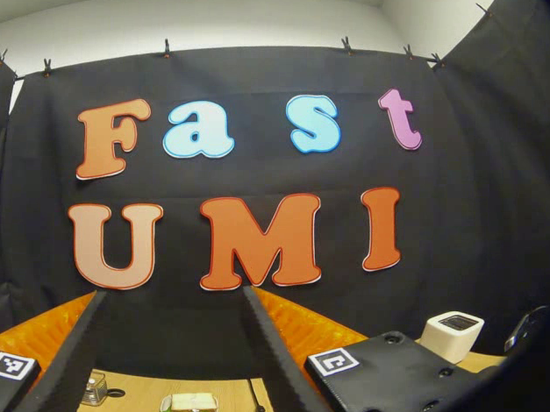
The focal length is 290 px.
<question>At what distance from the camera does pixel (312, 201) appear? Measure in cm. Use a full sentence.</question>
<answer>From the viewpoint of this photo, pixel (312, 201) is 85.4 centimeters away.</answer>
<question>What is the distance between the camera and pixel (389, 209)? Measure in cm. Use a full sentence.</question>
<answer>The distance between the lens and pixel (389, 209) is 88.5 centimeters.</answer>
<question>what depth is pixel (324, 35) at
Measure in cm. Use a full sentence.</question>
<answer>Relative to the camera, pixel (324, 35) sits at a depth of 174.8 centimeters.</answer>
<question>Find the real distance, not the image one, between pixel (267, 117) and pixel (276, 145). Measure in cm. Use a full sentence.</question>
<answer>Pixel (276, 145) lies at a distance from pixel (267, 117) of about 11.4 centimeters.</answer>
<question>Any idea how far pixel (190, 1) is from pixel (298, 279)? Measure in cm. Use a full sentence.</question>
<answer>From pixel (190, 1) to pixel (298, 279) it is 226.0 centimeters.</answer>
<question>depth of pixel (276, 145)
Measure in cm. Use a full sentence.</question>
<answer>From the lens, pixel (276, 145) is about 86.7 centimeters away.</answer>
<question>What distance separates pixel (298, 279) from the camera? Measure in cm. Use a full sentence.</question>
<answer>From where the picture was taken, pixel (298, 279) is about 82.3 centimeters away.</answer>
